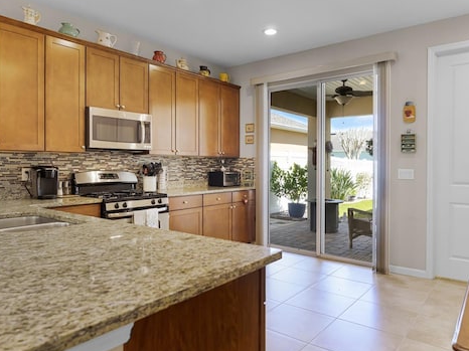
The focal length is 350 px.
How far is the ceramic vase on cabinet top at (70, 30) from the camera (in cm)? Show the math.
Opposite edges: (59, 27), (80, 33)
Physical size ≈ 19.3 cm
Size in pixels = sqrt((80 - 59)^2 + (33 - 27)^2) = 22 px
Depth = focal length * physical size / size in pixels = 350 * 19.3 / 22 = 307.0 cm
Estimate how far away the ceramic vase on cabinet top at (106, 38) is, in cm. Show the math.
Opposite edges: (97, 37), (117, 41)
Physical size ≈ 20.1 cm
Size in pixels = sqrt((117 - 97)^2 + (41 - 37)^2) = 20 px
Depth = focal length * physical size / size in pixels = 350 * 20.1 / 20 = 351.8 cm
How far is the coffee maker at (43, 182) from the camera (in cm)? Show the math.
Opposite edges: (43, 165), (43, 199)
Physical size ≈ 30.4 cm
Size in pixels = 199 - 165 = 34 px
Depth = focal length * physical size / size in pixels = 350 * 30.4 / 34 = 312.9 cm
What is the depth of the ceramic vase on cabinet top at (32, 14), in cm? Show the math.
Opposite edges: (22, 15), (40, 15)
Physical size ≈ 15.2 cm
Size in pixels = 40 - 22 = 18 px
Depth = focal length * physical size / size in pixels = 350 * 15.2 / 18 = 295.6 cm
